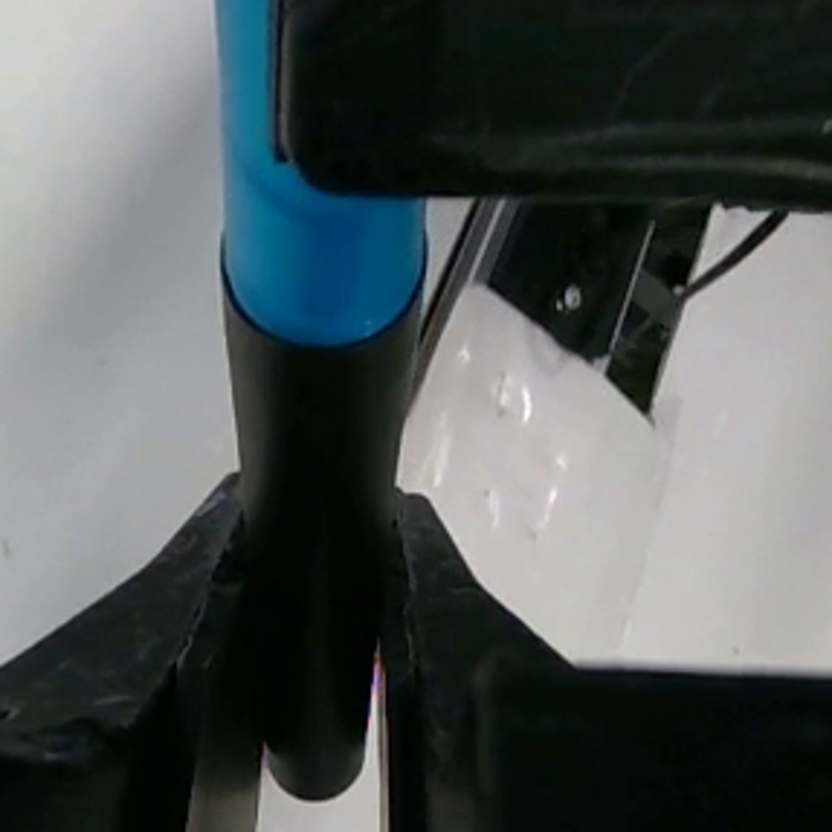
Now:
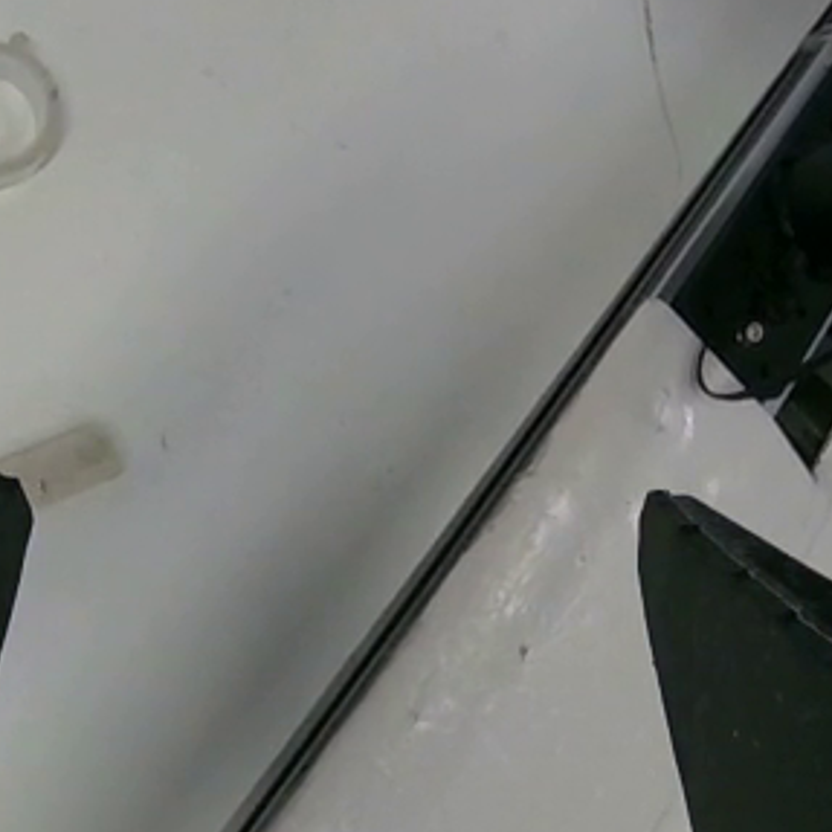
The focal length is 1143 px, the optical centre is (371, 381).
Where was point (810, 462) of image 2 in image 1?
[645, 409]
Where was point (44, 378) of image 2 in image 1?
out of view
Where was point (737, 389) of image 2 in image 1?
[567, 356]
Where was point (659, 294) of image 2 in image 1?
[475, 278]
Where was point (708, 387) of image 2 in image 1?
[540, 360]
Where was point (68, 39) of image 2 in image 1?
out of view
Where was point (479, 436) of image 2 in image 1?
hidden
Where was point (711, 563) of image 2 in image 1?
on the gripper
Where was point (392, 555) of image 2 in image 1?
hidden
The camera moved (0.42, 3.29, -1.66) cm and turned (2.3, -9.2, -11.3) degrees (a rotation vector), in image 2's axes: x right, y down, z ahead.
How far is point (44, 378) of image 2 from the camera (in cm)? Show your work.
Same point in image 1: out of view, so can't triangulate
Estimated depth ≈ 41.3 cm
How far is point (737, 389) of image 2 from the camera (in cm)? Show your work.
Same point in image 1: (567, 356)
Lens distortion: small
With the camera's turn undone = (567, 356) rotated by (-2.3, 9.2, 11.3) degrees = (759, 461)
Disparity in y = 461 − 389 = 72 px
Pixels from centre = 461 − 381 = 80 px
Depth = (focal length × move down − pixels from centre × move ahead) / disparity = (1143 × 3.29 − 80 × (-1.66)) / 72 = (3760.47 − (-132.8)) / 72 = 3893.27 / 72 = 54.1 cm
